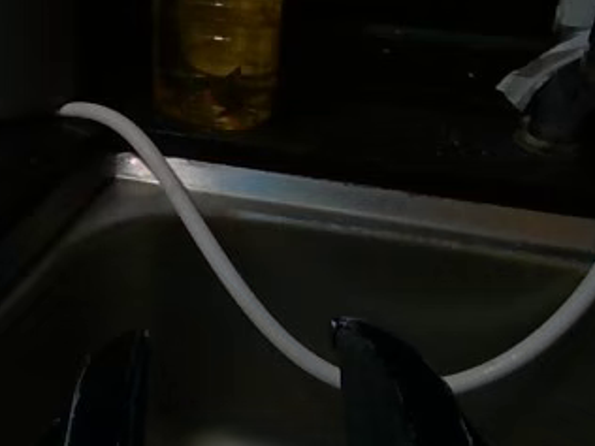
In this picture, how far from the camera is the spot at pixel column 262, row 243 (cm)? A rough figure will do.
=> 42 cm
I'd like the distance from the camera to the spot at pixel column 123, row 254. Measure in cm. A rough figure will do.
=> 41 cm
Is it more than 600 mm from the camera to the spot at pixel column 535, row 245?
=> No
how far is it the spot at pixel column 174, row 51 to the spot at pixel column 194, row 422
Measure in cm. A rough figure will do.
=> 23 cm
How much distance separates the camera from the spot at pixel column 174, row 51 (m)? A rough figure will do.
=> 0.45 m
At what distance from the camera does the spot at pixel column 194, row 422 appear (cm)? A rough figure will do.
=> 48 cm
